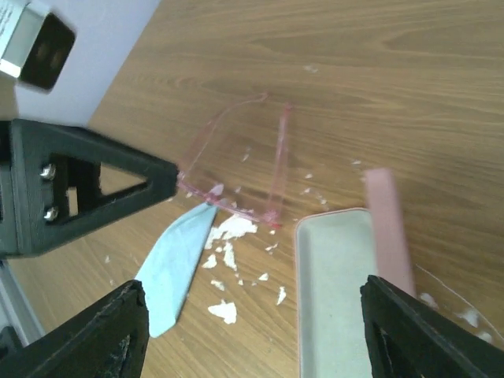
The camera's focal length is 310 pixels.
**How much lateral travel brings the tool tip in line with the translucent pink temple at (203, 184)?**
5.9 cm left or so.

**From this vantage point, how far off is the light blue cloth at (165, 275)?**
About 33.8 cm.

**Which way should I jog the tool to line it up with the light blue cloth at (165, 275), left or right?**
Left, I think.

**How far is it, along the gripper's heading, from the fingertips to the translucent pink temple at (203, 184)?**
26.0 cm along the approach axis.

